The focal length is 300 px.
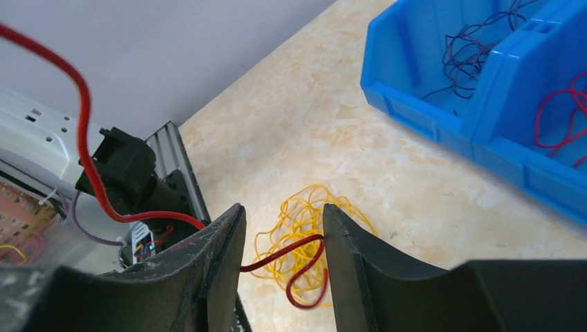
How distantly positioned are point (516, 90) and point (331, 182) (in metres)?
0.199

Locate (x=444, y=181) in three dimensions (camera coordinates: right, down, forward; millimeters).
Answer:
(147, 13, 291)

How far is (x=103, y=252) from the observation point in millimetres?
488

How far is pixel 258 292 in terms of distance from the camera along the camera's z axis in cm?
31.5

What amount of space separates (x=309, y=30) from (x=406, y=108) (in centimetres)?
42.2

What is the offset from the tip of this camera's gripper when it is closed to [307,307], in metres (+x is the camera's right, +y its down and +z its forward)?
(0.017, 0.110, 0.131)

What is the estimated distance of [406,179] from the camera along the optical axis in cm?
31.3

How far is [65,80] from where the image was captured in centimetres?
57.1

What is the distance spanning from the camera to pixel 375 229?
29.5 centimetres

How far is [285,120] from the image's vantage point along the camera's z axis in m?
0.482

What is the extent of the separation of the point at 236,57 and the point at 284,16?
0.145 m

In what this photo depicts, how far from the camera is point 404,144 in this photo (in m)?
0.341

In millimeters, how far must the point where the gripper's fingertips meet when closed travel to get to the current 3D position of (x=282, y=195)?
236

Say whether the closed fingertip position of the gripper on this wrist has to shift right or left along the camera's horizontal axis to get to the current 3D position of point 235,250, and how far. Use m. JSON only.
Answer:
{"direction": "left", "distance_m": 0.019}

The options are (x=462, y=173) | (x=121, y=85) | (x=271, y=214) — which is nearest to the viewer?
(x=462, y=173)

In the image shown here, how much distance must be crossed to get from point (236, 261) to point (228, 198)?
322 millimetres

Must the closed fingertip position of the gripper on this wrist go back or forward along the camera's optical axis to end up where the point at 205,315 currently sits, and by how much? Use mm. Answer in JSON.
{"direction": "back", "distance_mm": 74}

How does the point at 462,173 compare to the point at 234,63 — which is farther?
the point at 234,63

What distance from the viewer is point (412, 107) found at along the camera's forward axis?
0.970 feet

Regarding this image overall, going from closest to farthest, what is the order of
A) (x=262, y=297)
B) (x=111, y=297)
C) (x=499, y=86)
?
(x=111, y=297) < (x=499, y=86) < (x=262, y=297)

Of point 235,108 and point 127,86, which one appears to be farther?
point 127,86

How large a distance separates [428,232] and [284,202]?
0.551ft

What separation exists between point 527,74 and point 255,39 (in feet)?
1.929

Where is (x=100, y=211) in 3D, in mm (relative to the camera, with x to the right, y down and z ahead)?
(-378, 84, 581)

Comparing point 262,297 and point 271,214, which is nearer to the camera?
point 262,297

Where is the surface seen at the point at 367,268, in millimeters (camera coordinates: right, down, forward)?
(18, 24, 72)

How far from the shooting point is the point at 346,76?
47.5cm
